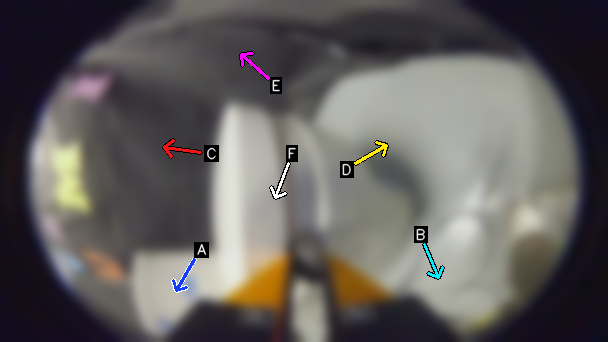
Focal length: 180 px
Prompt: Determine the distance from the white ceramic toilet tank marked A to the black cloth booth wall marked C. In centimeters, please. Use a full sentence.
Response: The real-world distance between the white ceramic toilet tank marked A and the black cloth booth wall marked C is approximately 68.8 cm.

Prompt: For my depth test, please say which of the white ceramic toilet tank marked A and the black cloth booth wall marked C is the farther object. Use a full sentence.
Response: For the white ceramic toilet tank marked A versus the black cloth booth wall marked C, the deeper object is the black cloth booth wall.

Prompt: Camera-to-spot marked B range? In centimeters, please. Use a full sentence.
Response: The distance from the camera to the spot marked B is 30.3 cm.

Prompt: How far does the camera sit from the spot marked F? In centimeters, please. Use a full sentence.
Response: From where the picture was taken, the spot marked F is about 13.5 cm away.

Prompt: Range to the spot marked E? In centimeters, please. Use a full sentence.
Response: In this image, the depth of the spot marked E is roughly 63.6 cm.

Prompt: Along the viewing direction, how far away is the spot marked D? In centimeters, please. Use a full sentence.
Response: The photo places the spot marked D at a depth of 54.9 cm.

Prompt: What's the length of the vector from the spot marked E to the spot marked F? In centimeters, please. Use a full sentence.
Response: The spot marked F lies at a distance from the spot marked E of about 85.6 cm.

